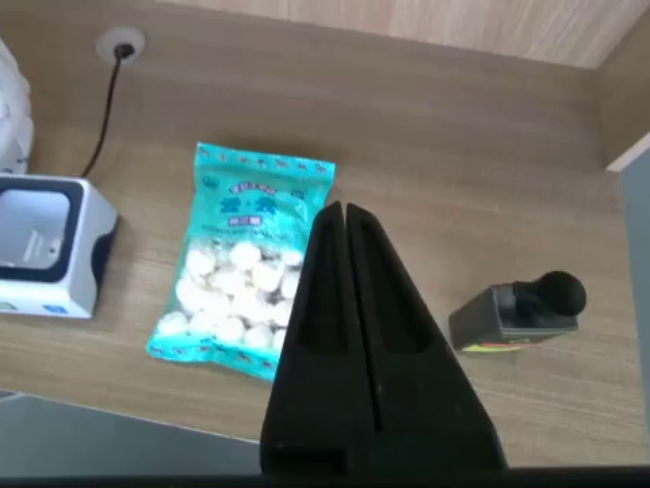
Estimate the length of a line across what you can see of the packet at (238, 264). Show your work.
Actual size ≈ 21.7 cm
Endpoints: (214, 364), (267, 153)
Size in the image = √((267 - 214)² + (364 - 153)²) = 218 px
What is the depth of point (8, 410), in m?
1.02
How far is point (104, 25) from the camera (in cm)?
55.7
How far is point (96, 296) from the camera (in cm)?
41.3
